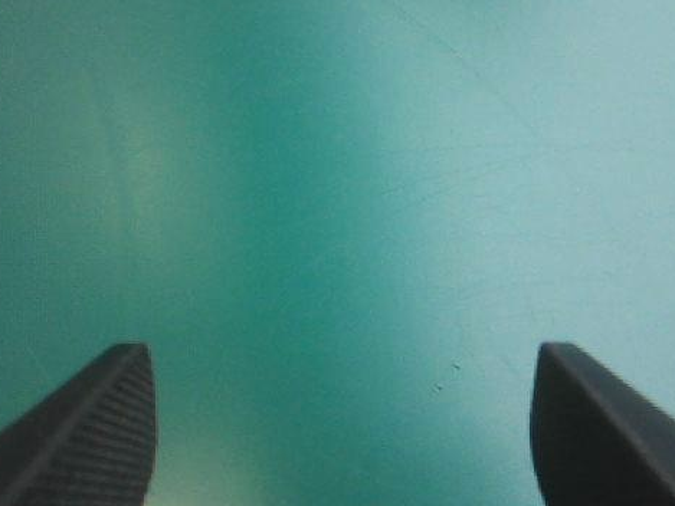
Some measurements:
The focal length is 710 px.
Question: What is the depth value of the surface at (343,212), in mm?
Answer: 388

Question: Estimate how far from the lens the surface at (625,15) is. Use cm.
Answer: 39

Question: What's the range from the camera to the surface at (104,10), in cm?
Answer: 45

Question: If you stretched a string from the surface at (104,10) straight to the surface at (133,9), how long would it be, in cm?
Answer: 2

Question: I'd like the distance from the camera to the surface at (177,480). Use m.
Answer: 0.36

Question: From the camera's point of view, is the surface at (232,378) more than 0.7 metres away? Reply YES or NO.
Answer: NO

